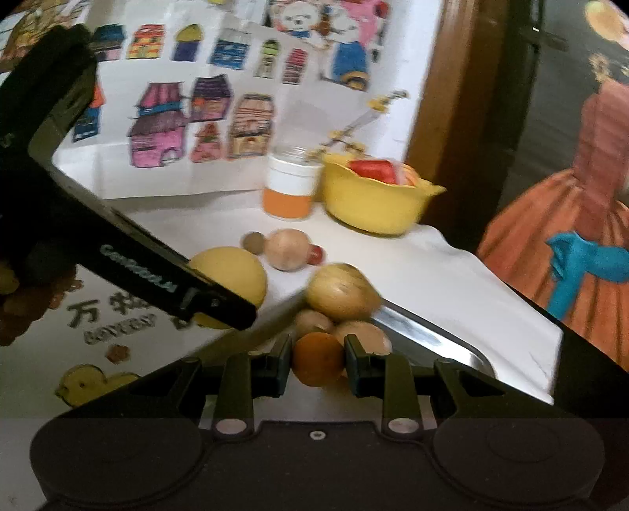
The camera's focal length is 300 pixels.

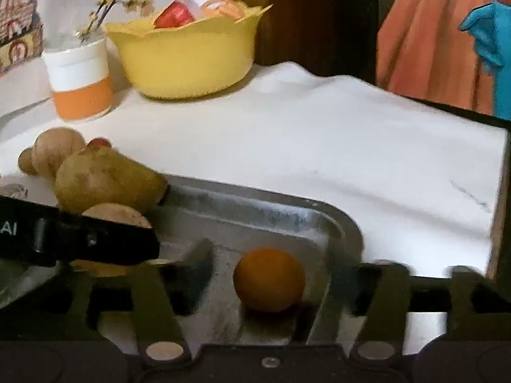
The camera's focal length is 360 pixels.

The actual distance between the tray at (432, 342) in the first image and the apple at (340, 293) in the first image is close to 10.6 centimeters.
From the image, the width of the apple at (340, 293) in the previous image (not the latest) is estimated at 6.6 centimeters.
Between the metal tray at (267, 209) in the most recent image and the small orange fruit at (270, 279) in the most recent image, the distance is 8.9 centimeters.
